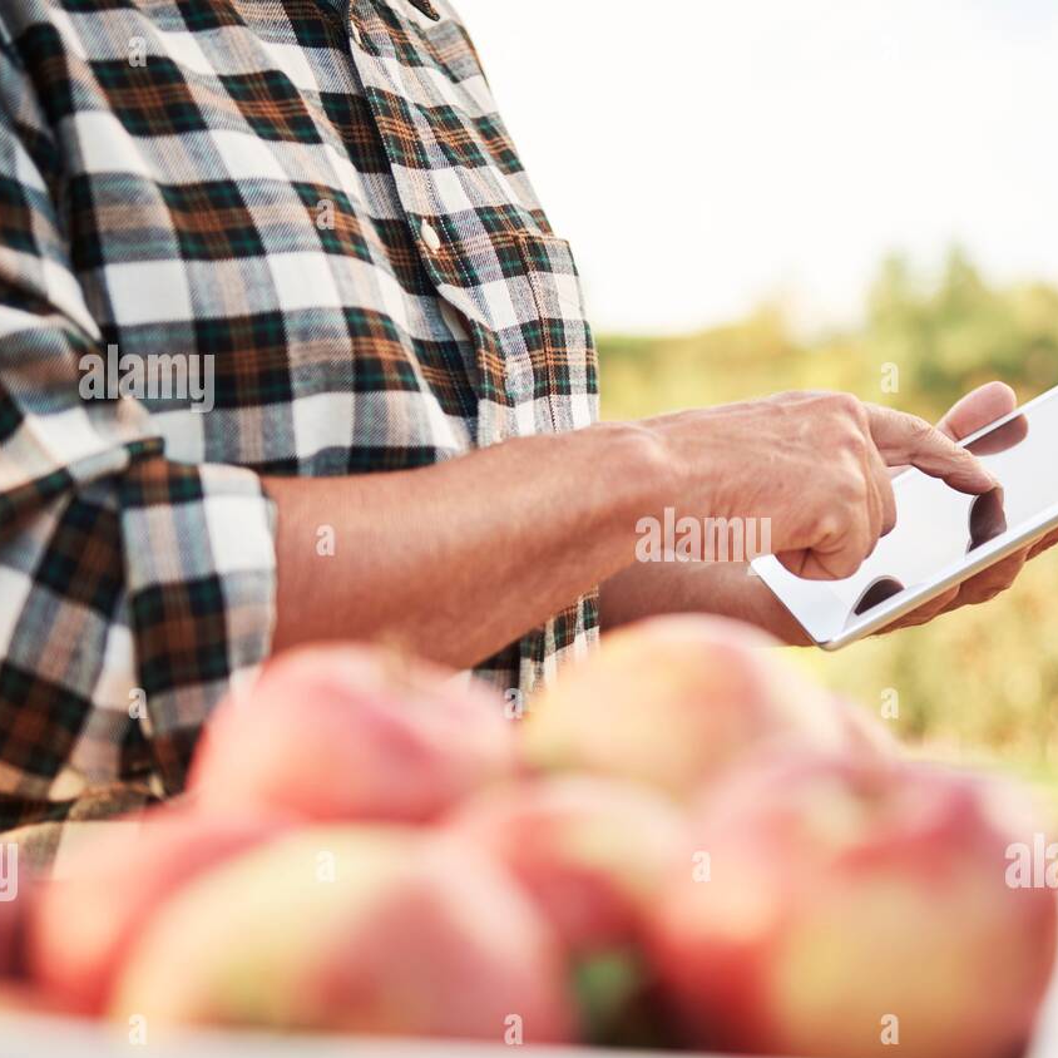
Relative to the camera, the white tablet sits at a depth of 84.2 cm.
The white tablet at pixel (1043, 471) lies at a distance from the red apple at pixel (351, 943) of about 44.0 cm.
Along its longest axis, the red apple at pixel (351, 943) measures 8.4 cm.
